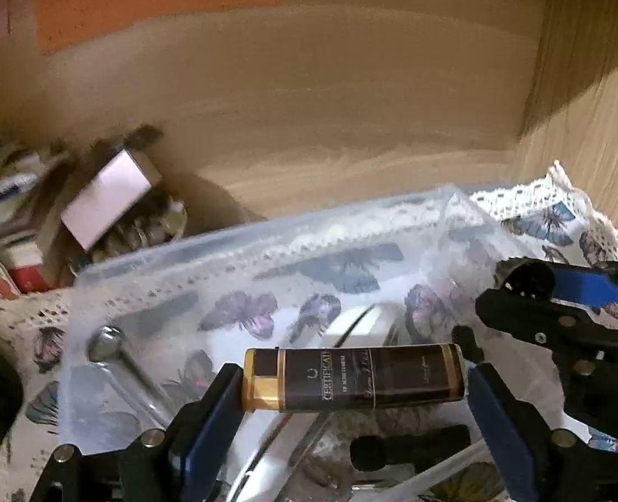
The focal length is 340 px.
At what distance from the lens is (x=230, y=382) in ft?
0.330

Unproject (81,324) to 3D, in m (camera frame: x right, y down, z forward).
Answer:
(-0.125, 0.036, 0.154)

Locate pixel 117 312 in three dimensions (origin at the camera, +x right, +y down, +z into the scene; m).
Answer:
(-0.140, 0.041, 0.219)

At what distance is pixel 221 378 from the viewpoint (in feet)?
0.336

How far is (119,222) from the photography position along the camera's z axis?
9.11 inches

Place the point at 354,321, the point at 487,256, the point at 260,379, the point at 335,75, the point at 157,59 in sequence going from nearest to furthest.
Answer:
1. the point at 260,379
2. the point at 354,321
3. the point at 487,256
4. the point at 157,59
5. the point at 335,75

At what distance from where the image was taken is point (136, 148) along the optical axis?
0.236 m

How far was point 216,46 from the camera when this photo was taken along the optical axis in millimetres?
240

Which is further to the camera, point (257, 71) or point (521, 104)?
point (521, 104)

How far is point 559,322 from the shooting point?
0.096 m

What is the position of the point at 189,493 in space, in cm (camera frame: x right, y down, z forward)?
(-3.1, 5.6, 6.3)

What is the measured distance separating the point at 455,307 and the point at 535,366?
0.247 feet

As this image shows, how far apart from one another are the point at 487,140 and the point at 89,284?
43.7cm

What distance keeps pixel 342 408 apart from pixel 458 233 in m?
0.172

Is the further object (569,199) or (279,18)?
(569,199)

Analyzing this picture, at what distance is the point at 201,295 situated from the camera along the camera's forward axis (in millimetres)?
252

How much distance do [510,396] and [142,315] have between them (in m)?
0.234

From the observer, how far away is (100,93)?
227mm

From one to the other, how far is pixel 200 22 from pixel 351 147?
0.194 metres

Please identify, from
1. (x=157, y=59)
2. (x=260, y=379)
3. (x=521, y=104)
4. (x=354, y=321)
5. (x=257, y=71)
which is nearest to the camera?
(x=260, y=379)

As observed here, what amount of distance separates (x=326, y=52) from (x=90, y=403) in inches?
12.90

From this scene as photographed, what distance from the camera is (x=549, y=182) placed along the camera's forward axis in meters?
0.337

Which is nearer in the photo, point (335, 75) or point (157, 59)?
point (157, 59)
